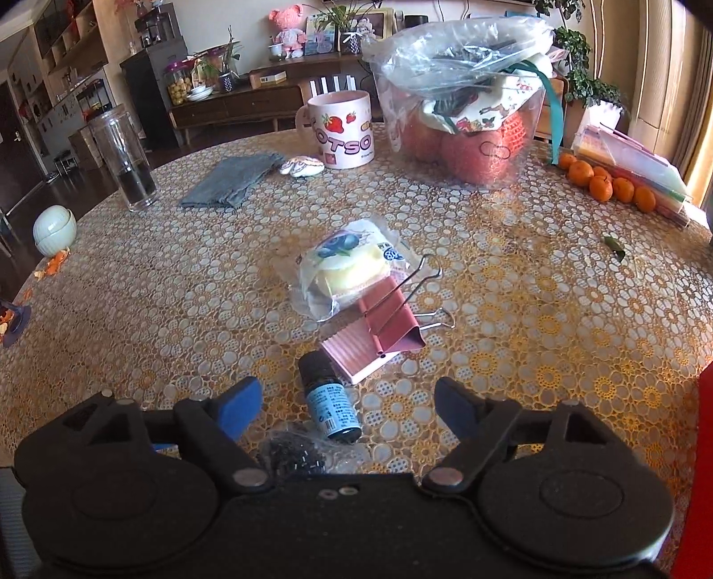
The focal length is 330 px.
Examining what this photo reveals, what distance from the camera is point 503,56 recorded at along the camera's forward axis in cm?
25.9

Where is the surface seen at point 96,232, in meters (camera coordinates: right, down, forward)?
(-0.430, -0.122, 0.436)

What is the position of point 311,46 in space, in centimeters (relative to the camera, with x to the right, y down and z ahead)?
(-23.0, -156.3, 155.6)

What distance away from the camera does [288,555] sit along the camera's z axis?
0.038 meters

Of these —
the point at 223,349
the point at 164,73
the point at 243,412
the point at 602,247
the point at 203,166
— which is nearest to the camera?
the point at 243,412

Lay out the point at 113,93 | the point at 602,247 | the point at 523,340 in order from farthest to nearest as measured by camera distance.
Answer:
1. the point at 113,93
2. the point at 602,247
3. the point at 523,340

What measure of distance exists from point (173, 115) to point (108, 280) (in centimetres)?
235.2

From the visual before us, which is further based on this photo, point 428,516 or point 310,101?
point 310,101

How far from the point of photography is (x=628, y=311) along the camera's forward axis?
0.708 feet

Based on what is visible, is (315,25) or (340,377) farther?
(315,25)

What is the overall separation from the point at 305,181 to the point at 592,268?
35.0 cm

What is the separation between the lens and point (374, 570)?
3.6cm

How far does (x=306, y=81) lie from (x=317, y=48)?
0.293 meters

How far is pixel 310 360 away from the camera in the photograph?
208 mm

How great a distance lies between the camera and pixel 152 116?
2007 mm

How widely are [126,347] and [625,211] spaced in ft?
1.945

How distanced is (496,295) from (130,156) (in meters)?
0.521

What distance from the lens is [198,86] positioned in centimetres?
176.7

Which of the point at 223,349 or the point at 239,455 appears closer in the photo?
the point at 239,455

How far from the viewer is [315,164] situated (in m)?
0.396

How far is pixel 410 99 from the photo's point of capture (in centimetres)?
32.3

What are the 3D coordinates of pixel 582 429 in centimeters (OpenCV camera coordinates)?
(6.4, 3.5, 7.0)

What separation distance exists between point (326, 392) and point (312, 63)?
6.370ft
